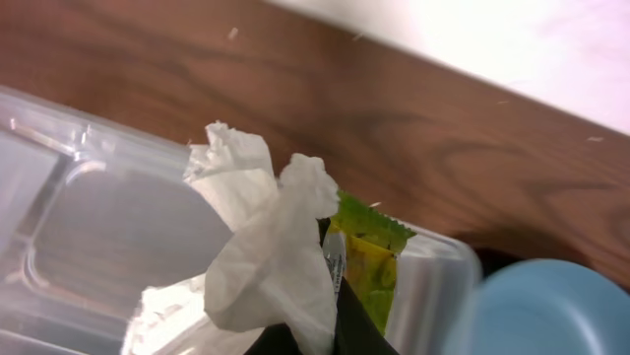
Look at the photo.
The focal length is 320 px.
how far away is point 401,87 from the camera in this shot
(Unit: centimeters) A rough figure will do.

Around 33cm

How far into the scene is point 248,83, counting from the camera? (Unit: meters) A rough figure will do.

Around 0.31m

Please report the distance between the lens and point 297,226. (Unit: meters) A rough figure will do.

Around 0.09m

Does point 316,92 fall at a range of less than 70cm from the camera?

Yep

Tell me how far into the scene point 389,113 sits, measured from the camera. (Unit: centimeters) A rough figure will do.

Around 32cm

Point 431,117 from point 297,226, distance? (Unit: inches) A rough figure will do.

Around 11in

